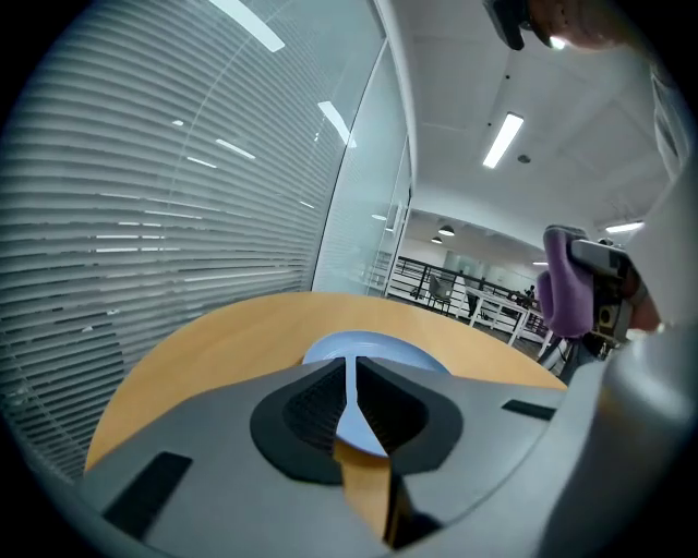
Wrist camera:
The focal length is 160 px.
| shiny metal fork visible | no |
| the spot at (360, 315) camera depth | 20.6 in |
| the spot at (290, 152) depth from viewpoint | 15.9 in |
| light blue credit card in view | no |
